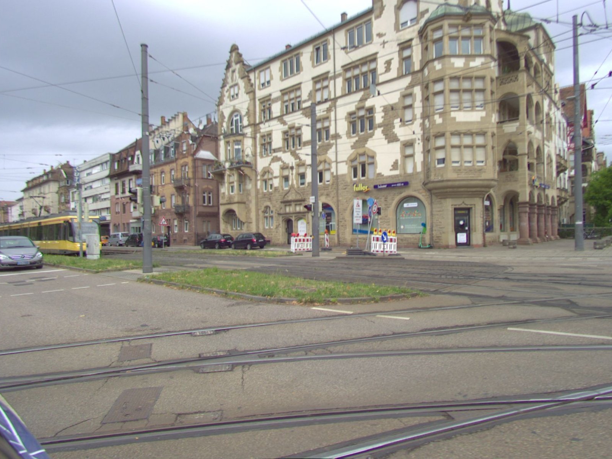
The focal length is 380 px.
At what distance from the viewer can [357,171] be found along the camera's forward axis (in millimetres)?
31390

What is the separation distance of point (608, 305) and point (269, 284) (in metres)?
7.09

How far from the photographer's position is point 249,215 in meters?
40.7

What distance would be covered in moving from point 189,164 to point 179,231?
891 cm

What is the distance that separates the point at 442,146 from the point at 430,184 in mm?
2545

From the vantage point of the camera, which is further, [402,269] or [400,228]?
[400,228]

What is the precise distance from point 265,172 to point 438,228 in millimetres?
19480

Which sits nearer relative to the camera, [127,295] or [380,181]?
[127,295]

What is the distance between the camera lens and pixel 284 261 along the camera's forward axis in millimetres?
19278

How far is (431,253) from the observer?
2351 centimetres

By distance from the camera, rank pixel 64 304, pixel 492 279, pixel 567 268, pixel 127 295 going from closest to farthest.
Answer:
pixel 64 304
pixel 127 295
pixel 492 279
pixel 567 268

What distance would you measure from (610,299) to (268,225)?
110 feet

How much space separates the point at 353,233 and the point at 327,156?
7.02 m

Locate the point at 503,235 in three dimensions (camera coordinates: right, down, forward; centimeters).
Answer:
(1562, 42, 3000)

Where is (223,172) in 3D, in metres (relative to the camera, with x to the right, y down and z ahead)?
(-8.98, -6.10, 41.91)

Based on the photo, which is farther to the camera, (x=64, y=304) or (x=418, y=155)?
(x=418, y=155)

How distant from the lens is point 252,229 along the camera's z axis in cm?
4049

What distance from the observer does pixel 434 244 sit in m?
26.8

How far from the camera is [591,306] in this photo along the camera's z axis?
6978 millimetres

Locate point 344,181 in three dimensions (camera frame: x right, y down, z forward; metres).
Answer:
(3.21, -3.91, 32.28)

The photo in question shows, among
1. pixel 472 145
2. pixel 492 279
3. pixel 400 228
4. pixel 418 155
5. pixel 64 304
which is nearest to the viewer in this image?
pixel 64 304

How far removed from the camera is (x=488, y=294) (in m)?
8.45

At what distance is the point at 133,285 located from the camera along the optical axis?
12.0 meters
